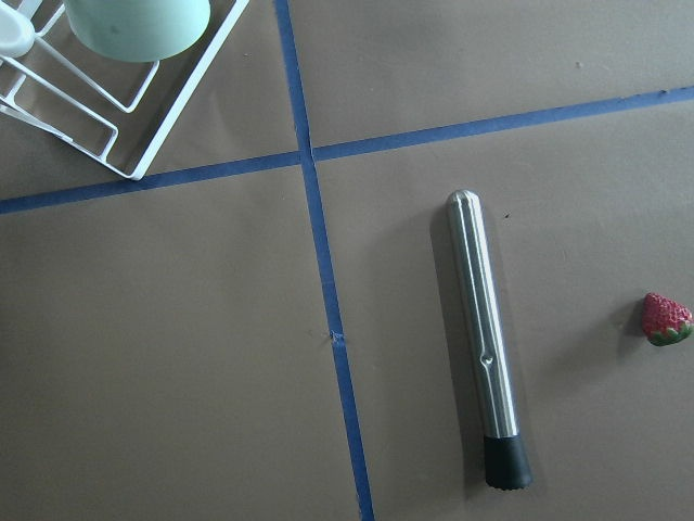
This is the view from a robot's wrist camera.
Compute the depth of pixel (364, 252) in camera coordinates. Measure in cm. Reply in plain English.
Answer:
Looking through the camera, pixel (364, 252) is about 36.5 cm away.
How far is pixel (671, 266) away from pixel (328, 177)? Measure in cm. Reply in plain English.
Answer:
From pixel (671, 266) to pixel (328, 177) it is 25.9 cm.
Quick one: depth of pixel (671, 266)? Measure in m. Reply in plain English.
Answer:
The estimated depth of pixel (671, 266) from the camera is 0.367 m.
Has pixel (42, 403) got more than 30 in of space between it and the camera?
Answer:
No
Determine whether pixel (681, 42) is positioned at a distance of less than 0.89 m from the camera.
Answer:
Yes
